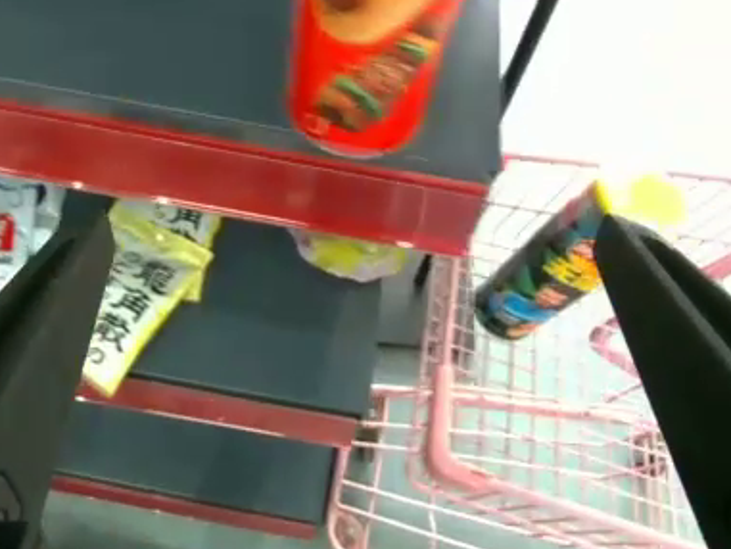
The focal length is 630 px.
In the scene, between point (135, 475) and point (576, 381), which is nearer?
point (135, 475)

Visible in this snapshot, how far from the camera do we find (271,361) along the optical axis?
674 millimetres

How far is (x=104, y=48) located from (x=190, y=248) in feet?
1.35

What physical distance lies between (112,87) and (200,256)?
1.374 feet

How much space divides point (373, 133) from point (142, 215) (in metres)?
0.51

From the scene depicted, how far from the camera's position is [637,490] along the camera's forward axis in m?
1.21

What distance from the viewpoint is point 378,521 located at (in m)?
1.00

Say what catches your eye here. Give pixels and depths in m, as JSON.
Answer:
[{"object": "dark can", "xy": [557, 269], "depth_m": 0.525}, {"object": "shelf", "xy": [75, 112], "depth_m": 0.282}, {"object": "red can", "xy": [384, 25], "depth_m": 0.222}]

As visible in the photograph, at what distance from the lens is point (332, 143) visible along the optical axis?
280 millimetres

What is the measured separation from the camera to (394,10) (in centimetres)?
21.6

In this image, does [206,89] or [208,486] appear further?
[208,486]

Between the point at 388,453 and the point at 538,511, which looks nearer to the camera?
the point at 538,511

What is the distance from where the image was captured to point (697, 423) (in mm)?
95

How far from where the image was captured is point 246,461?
100.1 centimetres

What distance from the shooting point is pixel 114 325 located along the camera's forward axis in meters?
0.64

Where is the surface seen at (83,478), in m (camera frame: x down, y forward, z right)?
(0.321, 0.955, -0.441)

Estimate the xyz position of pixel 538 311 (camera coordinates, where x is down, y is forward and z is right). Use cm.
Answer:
(3.3, 57.5, 15.1)

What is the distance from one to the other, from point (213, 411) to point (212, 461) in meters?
0.37
